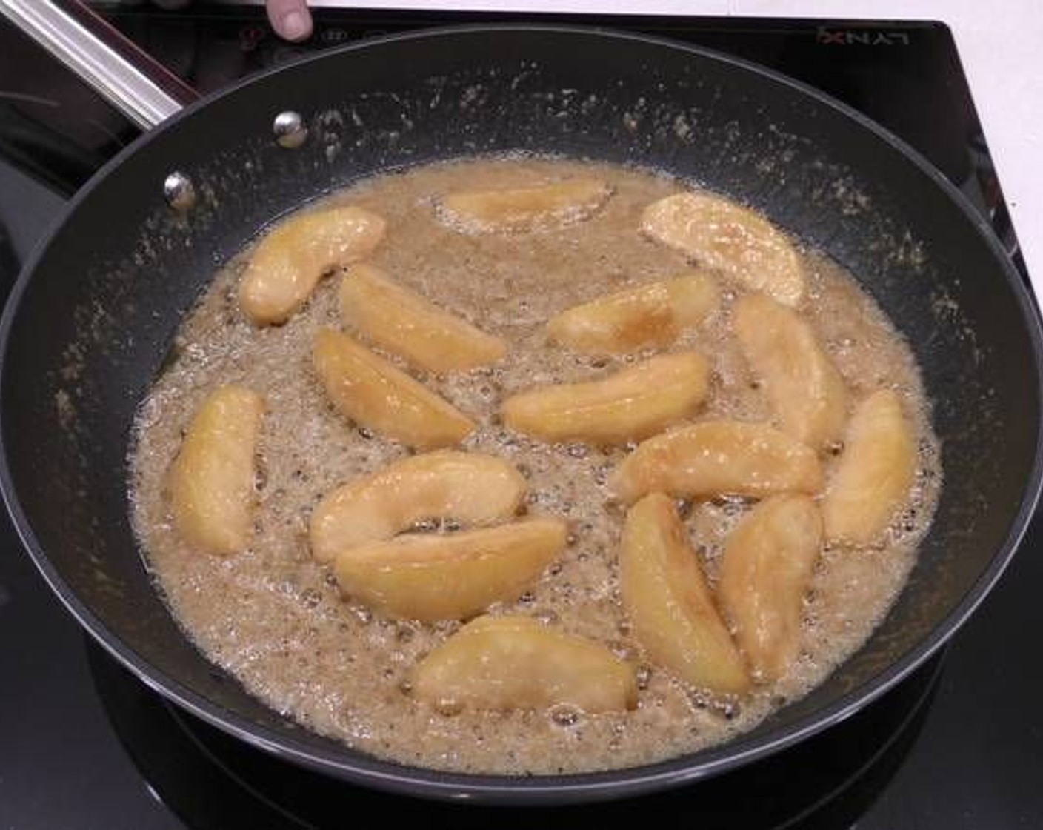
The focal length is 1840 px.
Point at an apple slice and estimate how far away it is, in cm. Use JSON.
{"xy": [450, 568], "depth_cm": 53.4}
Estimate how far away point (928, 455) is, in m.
0.60
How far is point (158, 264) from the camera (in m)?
0.65
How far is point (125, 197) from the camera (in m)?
0.64
